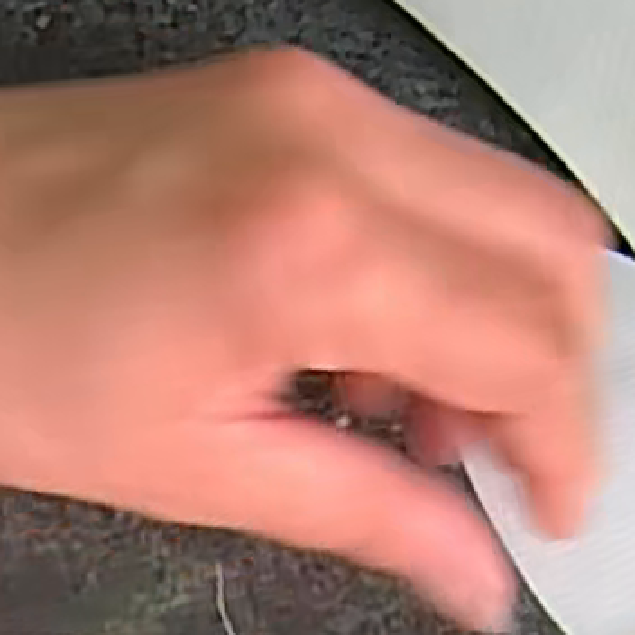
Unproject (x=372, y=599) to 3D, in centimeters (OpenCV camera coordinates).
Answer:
(1.1, 5.7, 25.7)

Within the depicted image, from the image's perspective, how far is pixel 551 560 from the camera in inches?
9.94

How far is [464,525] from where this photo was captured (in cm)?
21.1

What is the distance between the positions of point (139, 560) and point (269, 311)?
112 mm

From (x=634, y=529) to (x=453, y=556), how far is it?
0.056 metres

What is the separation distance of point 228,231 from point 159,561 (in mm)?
116

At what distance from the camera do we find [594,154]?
0.262m

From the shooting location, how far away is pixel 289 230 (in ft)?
0.545

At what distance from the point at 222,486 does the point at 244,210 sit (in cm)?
5.3

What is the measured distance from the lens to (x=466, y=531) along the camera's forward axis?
0.211 m

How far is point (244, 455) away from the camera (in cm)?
19.9

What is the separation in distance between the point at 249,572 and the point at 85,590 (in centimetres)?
3.4

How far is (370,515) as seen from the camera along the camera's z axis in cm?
20.8

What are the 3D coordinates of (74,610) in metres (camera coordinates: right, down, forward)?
(-0.049, 0.059, 0.264)

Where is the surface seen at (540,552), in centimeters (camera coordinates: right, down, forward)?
(4.5, 4.7, 25.3)

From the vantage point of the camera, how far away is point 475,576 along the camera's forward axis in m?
0.213

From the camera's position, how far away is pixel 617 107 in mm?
260

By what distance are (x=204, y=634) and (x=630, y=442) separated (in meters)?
0.094
